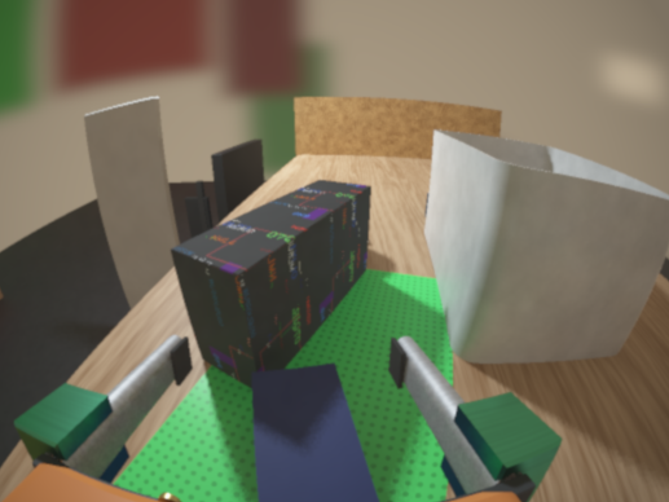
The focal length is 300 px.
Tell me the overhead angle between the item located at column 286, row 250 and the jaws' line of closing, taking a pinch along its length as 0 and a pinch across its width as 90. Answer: About 59 degrees
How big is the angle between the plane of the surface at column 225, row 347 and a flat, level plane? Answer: About 90 degrees
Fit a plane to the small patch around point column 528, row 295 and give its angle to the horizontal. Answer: About 90 degrees
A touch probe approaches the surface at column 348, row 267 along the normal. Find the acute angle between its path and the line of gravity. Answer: About 90 degrees
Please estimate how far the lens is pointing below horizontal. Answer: About 27 degrees
